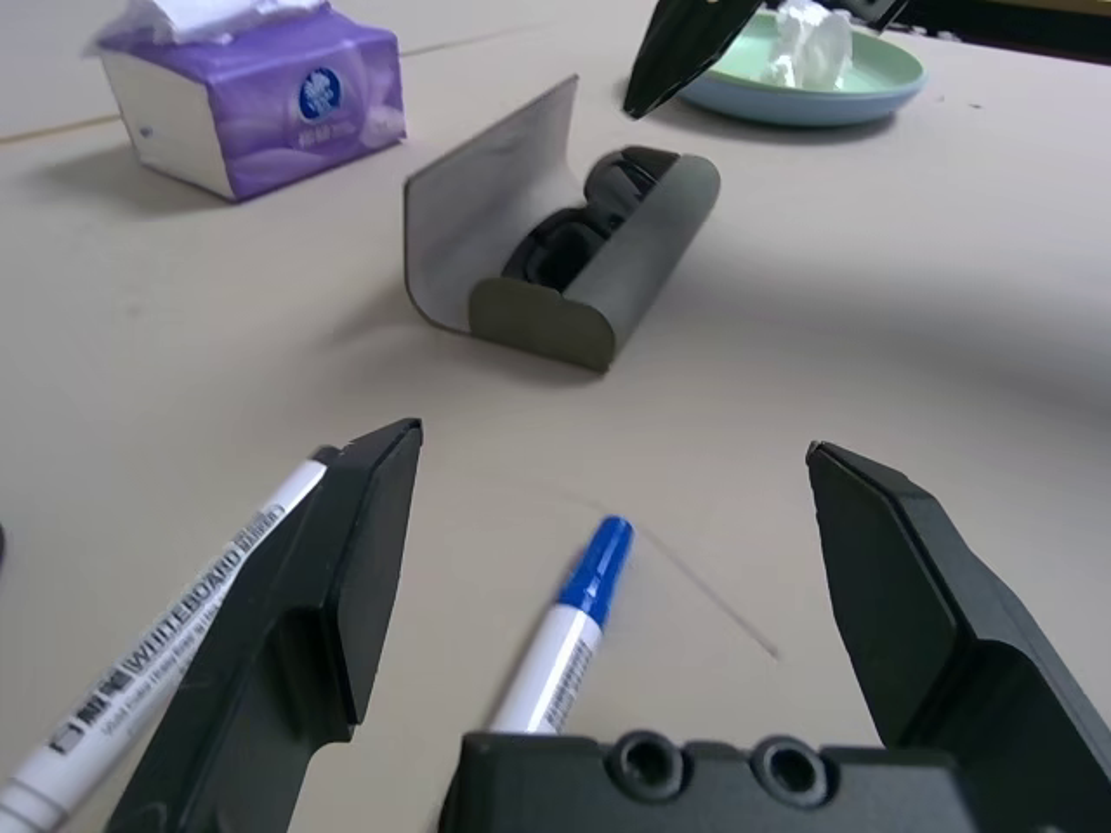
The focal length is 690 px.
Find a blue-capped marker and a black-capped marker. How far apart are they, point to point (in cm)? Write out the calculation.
Blue-capped marker: pixel (570, 634), depth ≈ 16.0 cm
Black-capped marker: pixel (167, 651), depth ≈ 15.0 cm
Difference in the image plane ≈ 8.9 cm
Depth difference = 16.0 - 15.0 = 1.0 cm
Straight-line distance = sqrt(difference in the image plane^2 + depth difference^2) = sqrt(8.9^2 + 1.0^2) = 9.0 cm
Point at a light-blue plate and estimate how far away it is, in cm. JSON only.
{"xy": [809, 108], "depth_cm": 42.1}
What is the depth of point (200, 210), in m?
0.33
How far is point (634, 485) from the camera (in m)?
0.21
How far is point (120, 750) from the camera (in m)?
0.14
